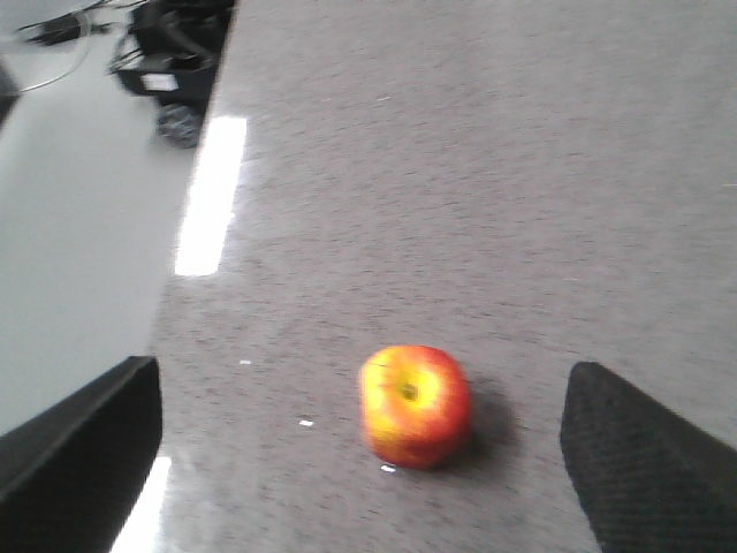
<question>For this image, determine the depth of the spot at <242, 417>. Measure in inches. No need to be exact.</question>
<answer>About 16 in.</answer>
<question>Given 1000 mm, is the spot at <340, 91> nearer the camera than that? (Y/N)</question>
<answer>Y.</answer>
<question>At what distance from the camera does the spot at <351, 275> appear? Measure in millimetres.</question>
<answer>About 466 mm.</answer>
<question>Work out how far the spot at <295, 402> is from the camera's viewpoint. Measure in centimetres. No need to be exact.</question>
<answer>About 40 cm.</answer>
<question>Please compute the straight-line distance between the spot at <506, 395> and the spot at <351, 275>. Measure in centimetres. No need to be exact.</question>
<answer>About 15 cm.</answer>
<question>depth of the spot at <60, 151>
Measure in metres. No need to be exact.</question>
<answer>About 1.91 m.</answer>
